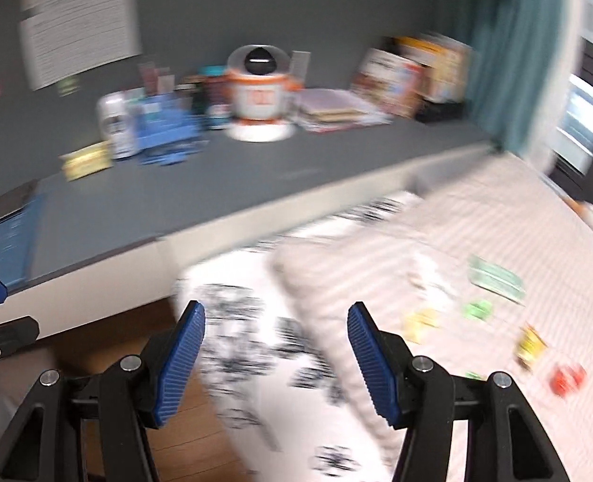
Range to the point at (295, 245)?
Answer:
49.1 cm
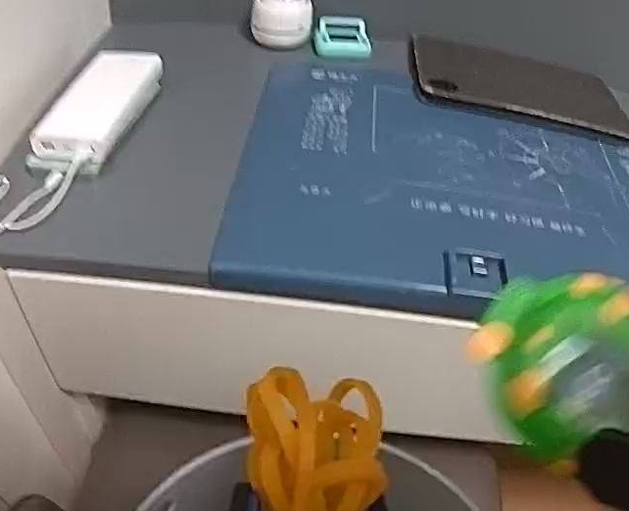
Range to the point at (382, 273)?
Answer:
42.0 cm
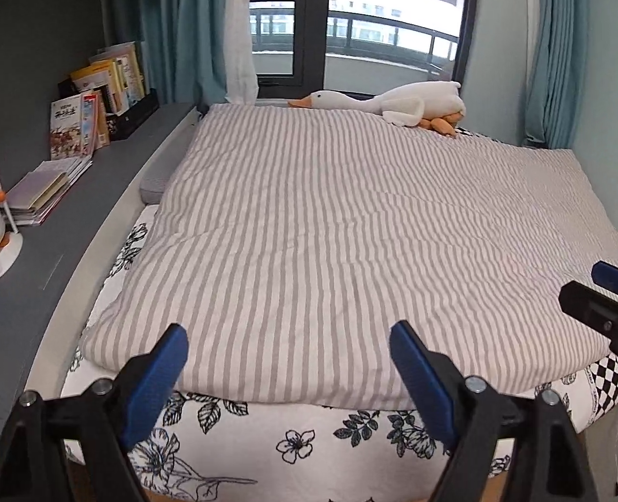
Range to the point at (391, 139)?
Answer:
99.0 cm
